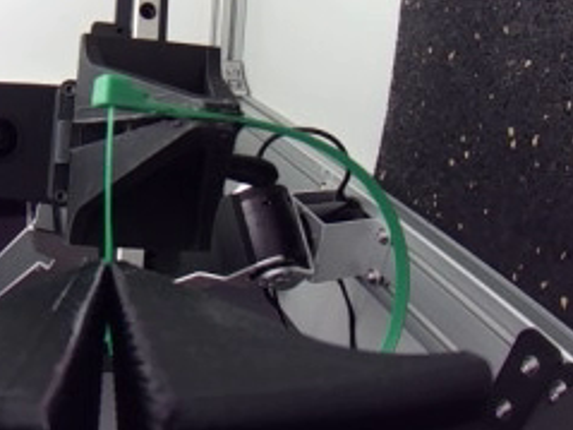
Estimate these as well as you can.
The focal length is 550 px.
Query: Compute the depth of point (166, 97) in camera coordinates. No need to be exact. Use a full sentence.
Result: As far as I can tell, point (166, 97) is 12cm from the camera.
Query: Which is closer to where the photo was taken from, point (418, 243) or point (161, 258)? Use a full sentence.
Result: Between point (418, 243) and point (161, 258), the one more in the foreground is point (161, 258).
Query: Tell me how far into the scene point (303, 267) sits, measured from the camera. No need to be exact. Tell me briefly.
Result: Point (303, 267) is at a depth of 44cm.
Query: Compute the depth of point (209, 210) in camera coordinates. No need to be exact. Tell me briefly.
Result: The z-distance from the camera to point (209, 210) is 17cm.
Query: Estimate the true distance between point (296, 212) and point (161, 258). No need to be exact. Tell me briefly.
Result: The Euclidean distance from point (296, 212) to point (161, 258) measures 27cm.
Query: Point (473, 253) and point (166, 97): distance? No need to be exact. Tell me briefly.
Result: Measured in 3D, the distance from point (473, 253) to point (166, 97) is 35cm.
